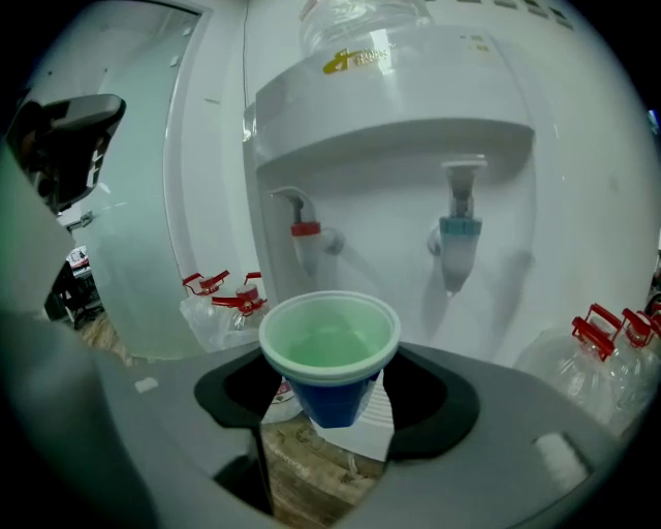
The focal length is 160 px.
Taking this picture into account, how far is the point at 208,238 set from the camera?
2.063 ft

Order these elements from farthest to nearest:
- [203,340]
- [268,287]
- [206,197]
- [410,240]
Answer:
[206,197]
[203,340]
[268,287]
[410,240]

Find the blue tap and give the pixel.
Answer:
(454, 242)

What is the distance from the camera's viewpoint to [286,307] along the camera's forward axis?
8.8 centimetres

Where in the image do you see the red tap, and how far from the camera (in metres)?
[306,240], 0.146 metres

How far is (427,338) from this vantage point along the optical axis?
0.132 metres

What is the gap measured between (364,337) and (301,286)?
114 millimetres

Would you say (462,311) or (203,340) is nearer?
(462,311)

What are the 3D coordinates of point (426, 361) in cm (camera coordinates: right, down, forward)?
(4.3, 4.4, 5.6)

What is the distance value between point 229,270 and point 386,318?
855 millimetres

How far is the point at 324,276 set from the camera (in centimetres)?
17.0

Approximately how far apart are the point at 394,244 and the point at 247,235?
2.310ft

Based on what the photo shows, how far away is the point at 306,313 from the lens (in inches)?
3.65

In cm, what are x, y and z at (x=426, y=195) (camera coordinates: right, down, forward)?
(7.0, -5.0, 9.9)

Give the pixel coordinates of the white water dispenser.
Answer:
(413, 155)

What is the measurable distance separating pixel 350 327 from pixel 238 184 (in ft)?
2.510

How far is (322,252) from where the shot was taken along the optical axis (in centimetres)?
16.1

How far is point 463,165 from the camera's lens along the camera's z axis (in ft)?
0.239

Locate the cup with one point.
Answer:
(329,356)

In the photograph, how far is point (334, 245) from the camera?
153 mm

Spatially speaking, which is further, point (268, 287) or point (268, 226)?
point (268, 287)
